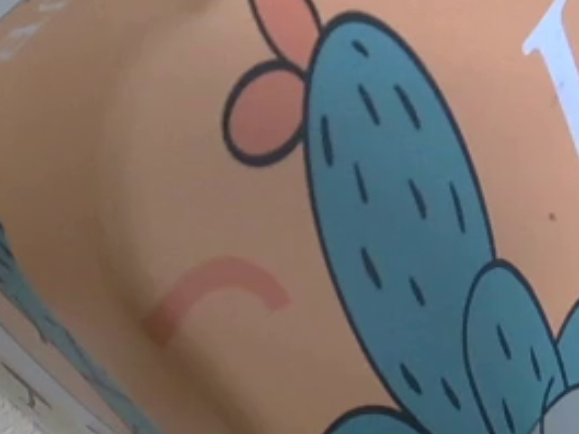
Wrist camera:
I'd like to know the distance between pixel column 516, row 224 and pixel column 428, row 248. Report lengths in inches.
0.5 in.
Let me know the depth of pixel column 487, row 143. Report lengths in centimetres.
7.8 cm.
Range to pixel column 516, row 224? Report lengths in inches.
3.2 in.
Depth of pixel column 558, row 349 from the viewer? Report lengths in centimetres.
8.9 cm.
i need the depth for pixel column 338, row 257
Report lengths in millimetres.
65 mm.
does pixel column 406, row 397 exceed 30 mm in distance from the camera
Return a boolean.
True
